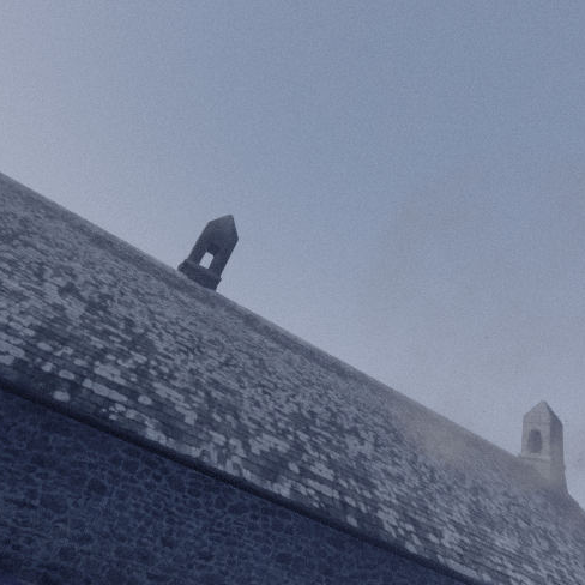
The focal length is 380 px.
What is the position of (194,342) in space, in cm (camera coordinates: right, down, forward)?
(-341, 166, 1322)

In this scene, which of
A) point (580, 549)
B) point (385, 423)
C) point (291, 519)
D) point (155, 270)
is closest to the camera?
point (291, 519)

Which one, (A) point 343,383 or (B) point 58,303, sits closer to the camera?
(B) point 58,303

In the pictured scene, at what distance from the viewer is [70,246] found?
13197 millimetres

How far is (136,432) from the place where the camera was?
8.65 meters

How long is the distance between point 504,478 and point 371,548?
11.9m

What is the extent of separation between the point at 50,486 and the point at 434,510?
1164 centimetres

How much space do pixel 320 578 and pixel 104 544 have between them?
206 inches

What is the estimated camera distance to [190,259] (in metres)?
17.0

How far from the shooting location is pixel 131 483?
8533mm

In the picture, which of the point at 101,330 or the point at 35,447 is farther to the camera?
the point at 101,330

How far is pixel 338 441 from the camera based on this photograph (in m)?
13.5

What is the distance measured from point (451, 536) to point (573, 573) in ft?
23.0

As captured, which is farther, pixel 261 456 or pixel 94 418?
pixel 261 456

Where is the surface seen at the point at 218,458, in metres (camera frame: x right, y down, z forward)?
(-1.82, 3.97, 9.58)

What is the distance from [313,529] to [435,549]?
4.25 m

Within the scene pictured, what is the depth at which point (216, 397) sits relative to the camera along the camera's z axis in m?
11.5

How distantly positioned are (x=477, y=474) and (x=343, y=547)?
1038 centimetres

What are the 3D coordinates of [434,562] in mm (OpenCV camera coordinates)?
(3833, 7343, 11480)

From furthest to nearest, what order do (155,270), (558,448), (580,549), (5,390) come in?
(558,448) > (580,549) > (155,270) > (5,390)

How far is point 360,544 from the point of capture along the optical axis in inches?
424

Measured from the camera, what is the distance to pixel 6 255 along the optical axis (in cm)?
1058

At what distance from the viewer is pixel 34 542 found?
7.55 metres
